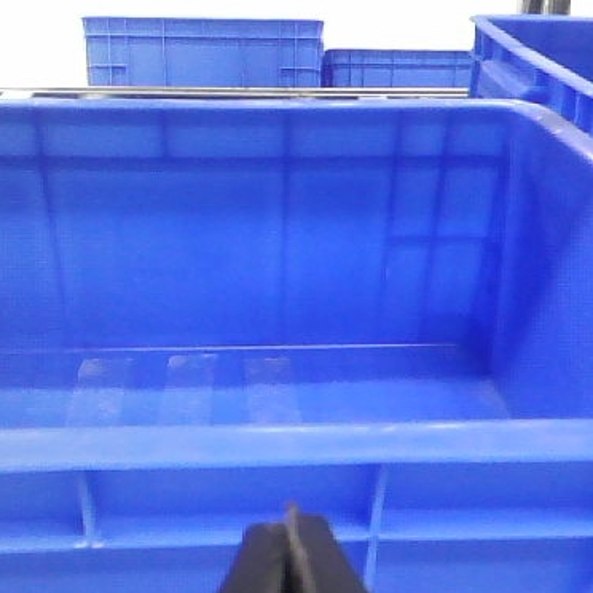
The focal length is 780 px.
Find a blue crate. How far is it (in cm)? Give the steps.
Pixel: (129, 51)
Edges: (88, 51), (320, 53)
Size in the image = sqrt((320 - 88)^2 + (53 - 51)^2) = 232 px
Actual size ≈ 41.9 cm
Distance from the camera = focal length * actual size / size in the image = 780 * 41.9 / 232 = 140.9 cm
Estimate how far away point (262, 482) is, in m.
0.185
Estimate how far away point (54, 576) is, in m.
0.198
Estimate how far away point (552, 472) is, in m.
0.188
